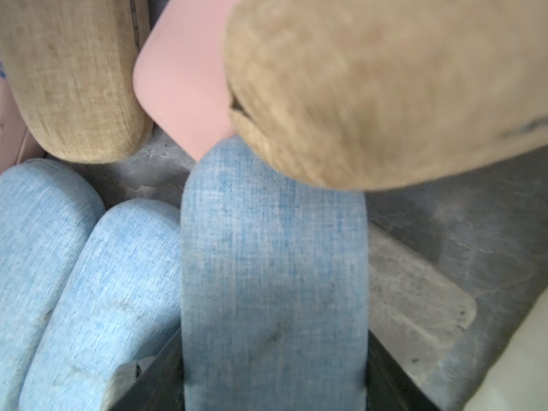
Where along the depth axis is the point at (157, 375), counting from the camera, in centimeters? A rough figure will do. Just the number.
7
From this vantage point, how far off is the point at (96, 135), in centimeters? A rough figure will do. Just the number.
10
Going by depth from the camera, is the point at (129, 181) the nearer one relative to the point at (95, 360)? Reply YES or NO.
NO
